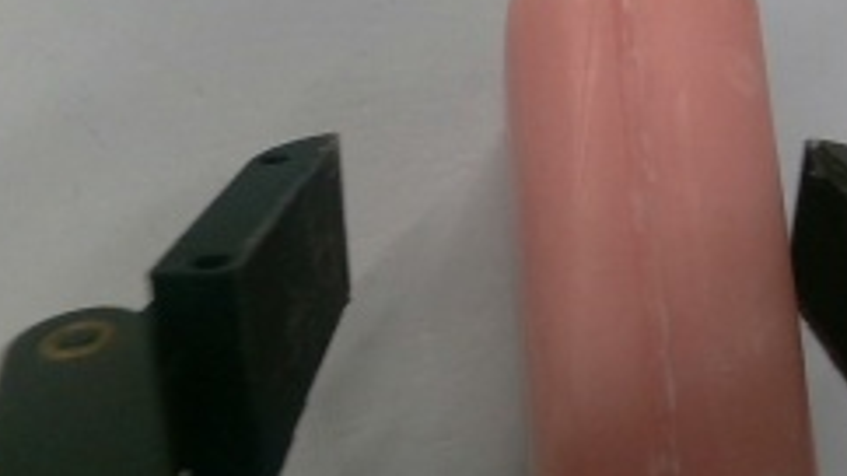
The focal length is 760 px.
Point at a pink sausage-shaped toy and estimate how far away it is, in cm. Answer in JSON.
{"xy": [673, 460], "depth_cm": 7.4}
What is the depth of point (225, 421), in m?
0.075
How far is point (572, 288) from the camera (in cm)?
7.7
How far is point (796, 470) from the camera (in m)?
0.075
